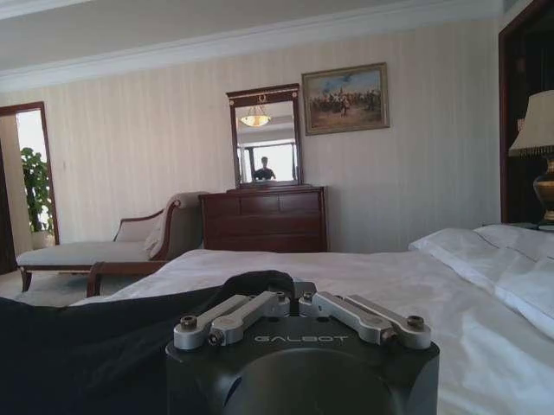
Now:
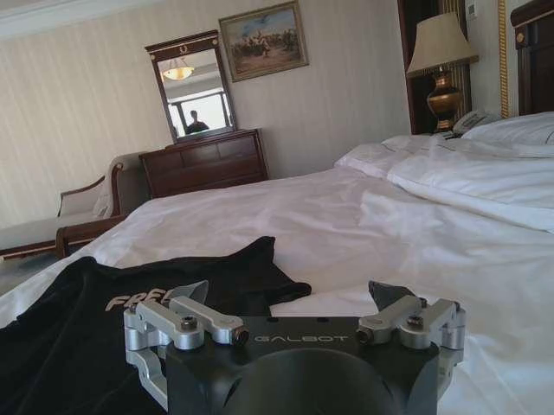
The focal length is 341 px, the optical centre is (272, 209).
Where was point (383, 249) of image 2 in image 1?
out of view
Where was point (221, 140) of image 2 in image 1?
[283, 193]
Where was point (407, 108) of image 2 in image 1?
[498, 187]
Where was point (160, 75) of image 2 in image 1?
[235, 120]
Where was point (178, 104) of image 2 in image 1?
[251, 149]
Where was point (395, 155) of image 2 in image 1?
[501, 255]
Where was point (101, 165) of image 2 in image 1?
[162, 198]
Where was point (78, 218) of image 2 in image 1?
[129, 247]
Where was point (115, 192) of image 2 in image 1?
[168, 229]
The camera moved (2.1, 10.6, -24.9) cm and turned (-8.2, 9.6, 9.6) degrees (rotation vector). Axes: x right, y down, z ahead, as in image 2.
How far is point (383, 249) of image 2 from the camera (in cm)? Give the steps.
Match in image 1: out of view, so can't triangulate
Estimated depth ≈ 67.7 cm
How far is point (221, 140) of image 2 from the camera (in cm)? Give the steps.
Match in image 1: (283, 193)
Lens distortion: small
Corrected for the turn = (283, 193) rotated by (8.2, -9.6, -9.6) degrees = (218, 146)
Shift in y = 146 - 140 = 6 px, too small to triangulate
Estimated depth ≈ 318.4 cm
